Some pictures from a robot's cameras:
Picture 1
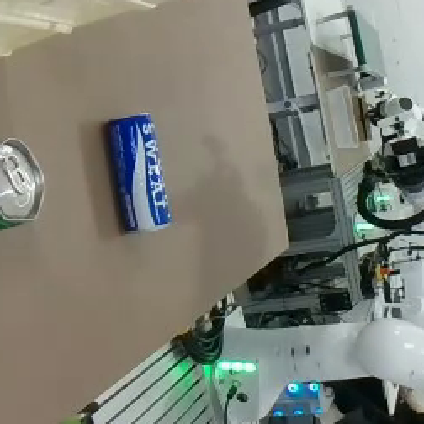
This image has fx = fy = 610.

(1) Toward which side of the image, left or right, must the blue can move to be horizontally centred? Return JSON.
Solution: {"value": "right"}
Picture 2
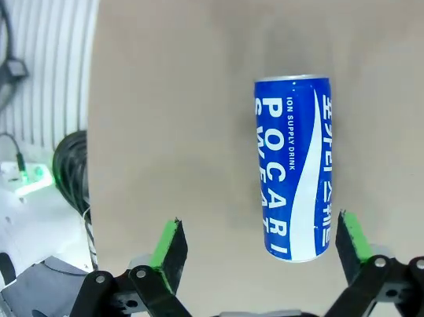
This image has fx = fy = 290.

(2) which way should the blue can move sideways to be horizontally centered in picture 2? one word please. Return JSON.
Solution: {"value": "left"}
